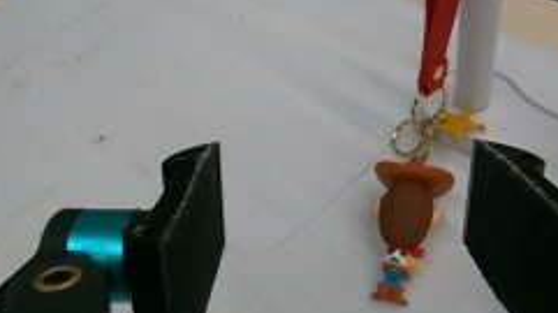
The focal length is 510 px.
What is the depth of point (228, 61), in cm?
38.5
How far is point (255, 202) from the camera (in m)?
0.29
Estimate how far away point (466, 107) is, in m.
0.29
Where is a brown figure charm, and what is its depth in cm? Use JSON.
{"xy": [417, 182], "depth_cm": 24.9}
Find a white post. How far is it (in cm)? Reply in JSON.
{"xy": [475, 33], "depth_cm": 25.4}
